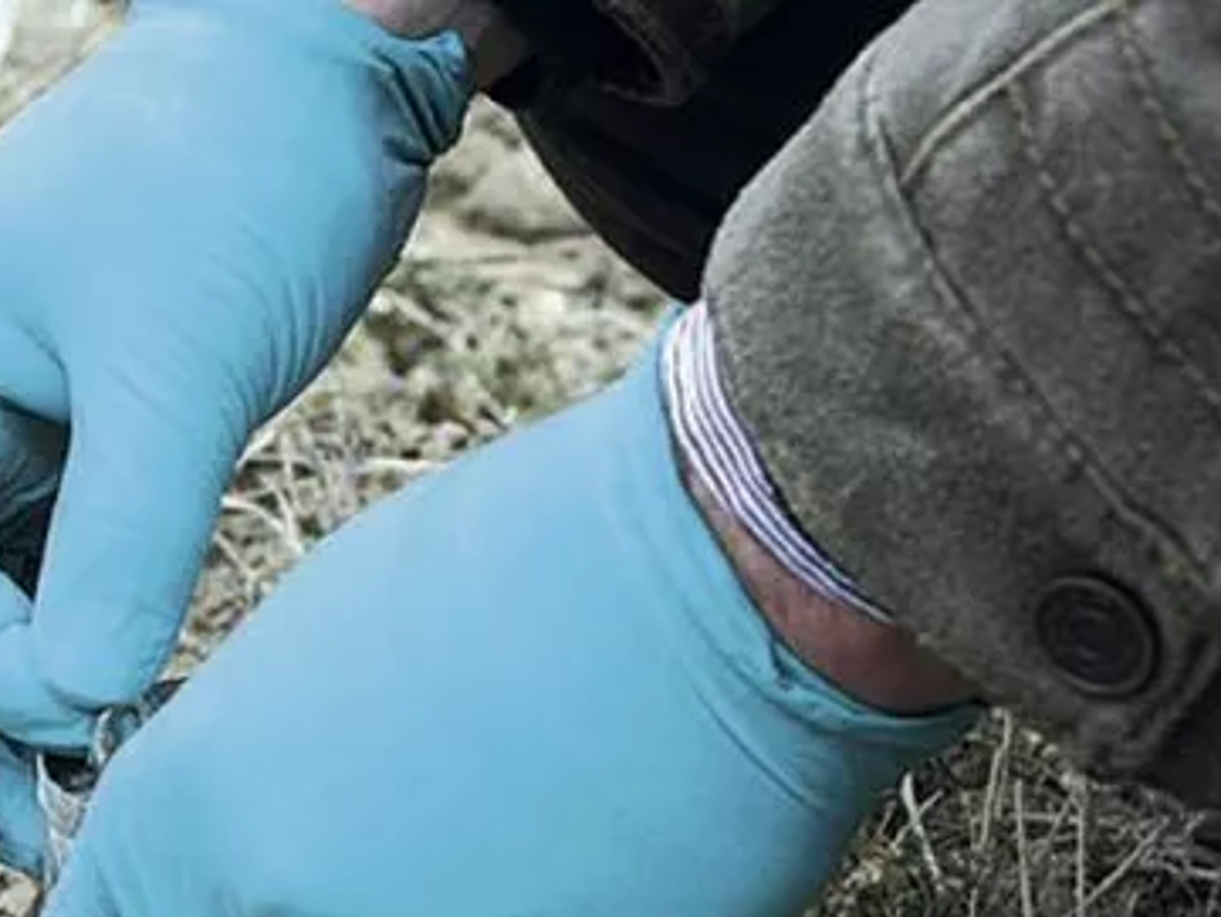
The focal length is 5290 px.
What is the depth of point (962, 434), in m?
0.87
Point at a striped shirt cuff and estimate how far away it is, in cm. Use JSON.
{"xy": [742, 461], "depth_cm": 90.7}
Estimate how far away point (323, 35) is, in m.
1.07
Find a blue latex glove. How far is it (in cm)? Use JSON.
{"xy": [451, 813], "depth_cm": 92.0}
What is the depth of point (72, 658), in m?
1.00
